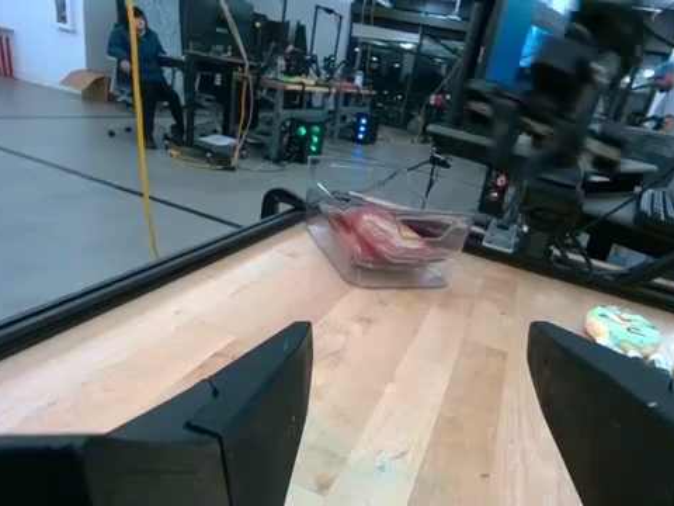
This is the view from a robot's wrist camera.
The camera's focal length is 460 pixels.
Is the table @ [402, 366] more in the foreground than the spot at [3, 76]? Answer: yes
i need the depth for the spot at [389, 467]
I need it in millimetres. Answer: 300 mm from the camera.
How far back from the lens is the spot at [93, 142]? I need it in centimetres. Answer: Maybe 455.2 cm.
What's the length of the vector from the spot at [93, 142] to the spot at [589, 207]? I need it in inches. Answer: I get 184.8 in.
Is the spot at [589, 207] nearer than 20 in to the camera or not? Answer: no
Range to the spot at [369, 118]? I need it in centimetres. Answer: Close to 538.4 cm.
